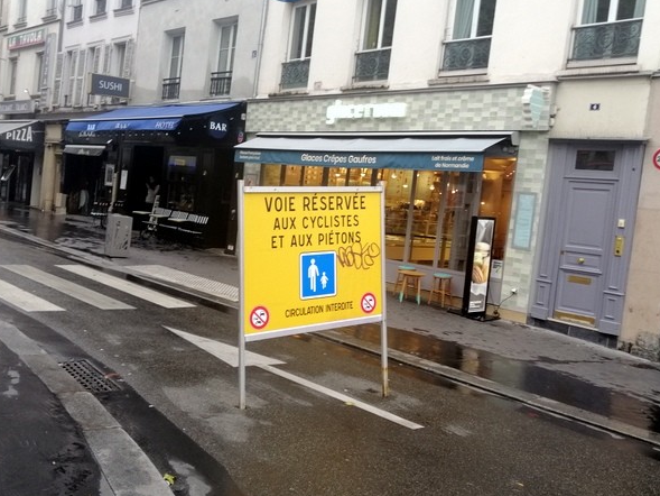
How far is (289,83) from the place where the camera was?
15858 mm

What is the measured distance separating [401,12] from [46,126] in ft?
56.2

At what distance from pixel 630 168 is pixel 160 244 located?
11.9 m

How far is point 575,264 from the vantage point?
10445 mm

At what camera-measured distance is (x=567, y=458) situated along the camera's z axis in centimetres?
524

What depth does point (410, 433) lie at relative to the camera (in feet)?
17.7

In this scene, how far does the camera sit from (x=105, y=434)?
471 centimetres

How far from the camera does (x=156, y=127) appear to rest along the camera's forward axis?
54.6ft

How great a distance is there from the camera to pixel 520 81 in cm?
1111

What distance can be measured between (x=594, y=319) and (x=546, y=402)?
388 centimetres

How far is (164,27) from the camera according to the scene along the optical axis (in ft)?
65.6

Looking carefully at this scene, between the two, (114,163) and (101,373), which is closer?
(101,373)

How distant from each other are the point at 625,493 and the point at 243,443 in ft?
8.61

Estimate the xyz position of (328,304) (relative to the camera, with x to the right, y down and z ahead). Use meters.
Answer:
(-0.01, 0.50, 6.05)

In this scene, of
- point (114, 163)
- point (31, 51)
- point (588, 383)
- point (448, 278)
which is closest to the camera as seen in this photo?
point (588, 383)

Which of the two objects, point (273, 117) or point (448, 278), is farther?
point (273, 117)

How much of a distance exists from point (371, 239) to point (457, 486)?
2512mm

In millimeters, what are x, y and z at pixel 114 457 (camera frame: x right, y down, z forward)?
(-1390, 1349, 4372)

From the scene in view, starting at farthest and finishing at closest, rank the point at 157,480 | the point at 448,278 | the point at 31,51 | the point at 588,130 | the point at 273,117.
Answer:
1. the point at 31,51
2. the point at 273,117
3. the point at 448,278
4. the point at 588,130
5. the point at 157,480

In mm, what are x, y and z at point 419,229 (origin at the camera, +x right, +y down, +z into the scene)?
(1704, -355, 13006)

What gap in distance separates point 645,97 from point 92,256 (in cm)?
1077

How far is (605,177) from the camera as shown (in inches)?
399
